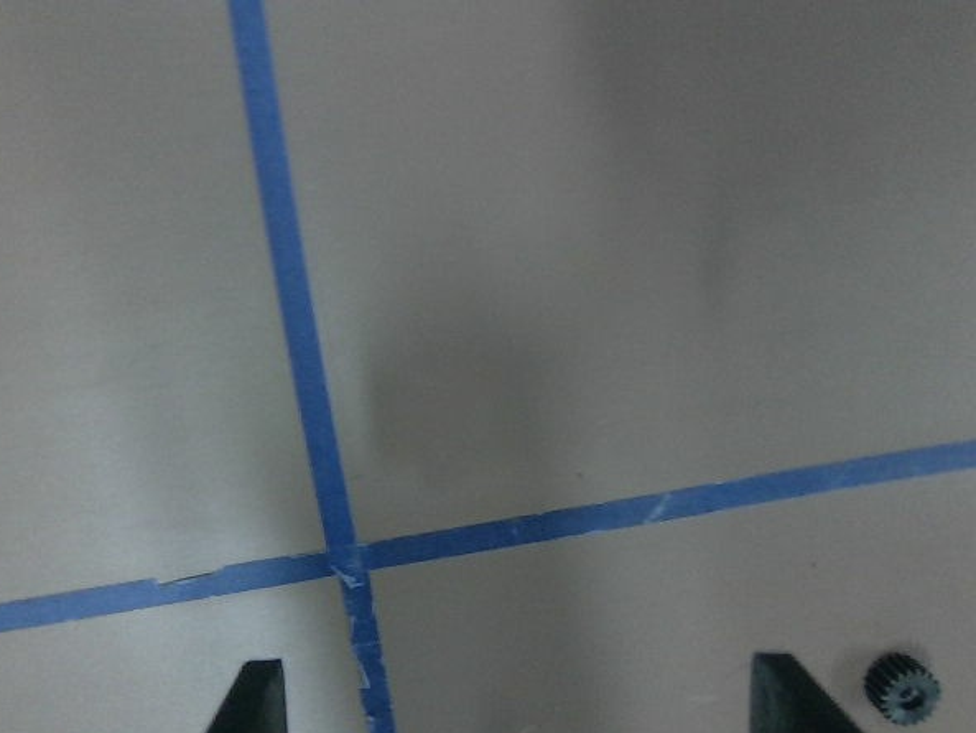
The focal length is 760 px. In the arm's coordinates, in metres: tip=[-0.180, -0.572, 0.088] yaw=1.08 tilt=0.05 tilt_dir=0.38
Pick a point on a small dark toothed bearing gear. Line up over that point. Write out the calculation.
Small dark toothed bearing gear: at (901, 687)
Where the gripper would land: (481, 530)
Gap right in the picture ≈ 0.146 m
Gap up in the picture ≈ -0.060 m
Picture right, in the arm's axes = (cos(yaw), sin(yaw)) = (cos(1.08), sin(1.08)) = (0.471, 0.882)
Picture up, in the arm's axes = (-sin(yaw), cos(yaw)) = (-0.882, 0.471)
Move = gap right * picture right + gap up * picture up = 0.146 * (0.471, 0.882) + (-0.060) * (-0.882, 0.471) = (0.122, 0.101) m
Target = tip + move = (-0.180, -0.572) + (0.122, 0.101) = (-0.058, -0.471) m
Length of the move = sqrt(0.122^2 + 0.101^2) = 0.158 m
Lined up before moving (within 0.02 m)? 0.158 >= 0.02, so no
